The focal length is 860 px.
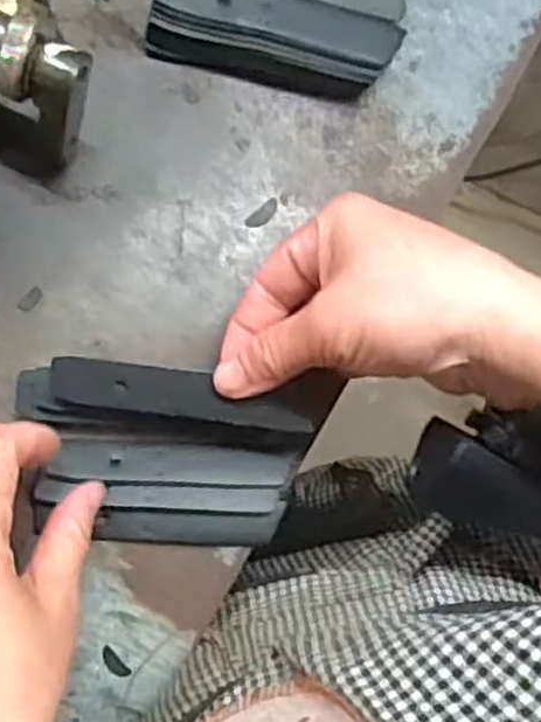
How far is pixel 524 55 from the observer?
41.0 cm

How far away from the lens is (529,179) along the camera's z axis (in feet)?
3.837

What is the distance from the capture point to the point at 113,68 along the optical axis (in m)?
0.381

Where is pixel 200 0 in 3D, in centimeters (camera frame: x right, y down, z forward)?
(-2.9, -14.7, 36.5)

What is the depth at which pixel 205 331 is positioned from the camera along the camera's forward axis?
372 millimetres

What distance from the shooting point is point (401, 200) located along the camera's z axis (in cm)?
39.8

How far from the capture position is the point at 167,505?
1.170 ft

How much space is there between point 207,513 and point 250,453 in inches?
1.24

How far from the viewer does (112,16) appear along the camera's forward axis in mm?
383

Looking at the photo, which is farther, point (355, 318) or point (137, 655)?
point (137, 655)

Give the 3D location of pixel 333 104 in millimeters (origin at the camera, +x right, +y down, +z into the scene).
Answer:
(28, -113, 394)

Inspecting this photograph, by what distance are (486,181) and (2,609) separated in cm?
107.9

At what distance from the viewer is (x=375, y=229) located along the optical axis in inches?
12.02

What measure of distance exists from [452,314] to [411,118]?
0.149 meters

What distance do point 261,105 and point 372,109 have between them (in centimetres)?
5.0

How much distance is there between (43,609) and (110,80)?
22.9 cm

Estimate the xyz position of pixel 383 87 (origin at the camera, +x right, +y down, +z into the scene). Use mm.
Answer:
(50, -122, 400)

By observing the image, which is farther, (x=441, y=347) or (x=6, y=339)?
(x=6, y=339)

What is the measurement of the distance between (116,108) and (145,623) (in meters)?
0.222

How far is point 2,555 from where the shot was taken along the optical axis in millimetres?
264

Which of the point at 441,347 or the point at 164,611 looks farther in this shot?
the point at 164,611
